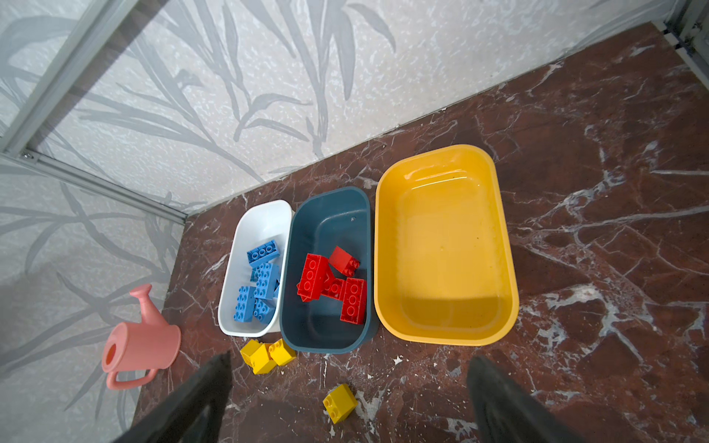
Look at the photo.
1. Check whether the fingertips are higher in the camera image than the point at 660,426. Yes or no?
yes
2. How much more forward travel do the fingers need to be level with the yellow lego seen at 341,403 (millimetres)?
around 148mm
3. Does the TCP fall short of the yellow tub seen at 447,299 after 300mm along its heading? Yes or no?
no
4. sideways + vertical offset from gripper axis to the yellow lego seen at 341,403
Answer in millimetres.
left by 9mm, then down by 285mm
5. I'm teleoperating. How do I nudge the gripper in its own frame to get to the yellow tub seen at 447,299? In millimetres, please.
right by 140mm, then down by 157mm, then forward by 207mm
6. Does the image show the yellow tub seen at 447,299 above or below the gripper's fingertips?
above
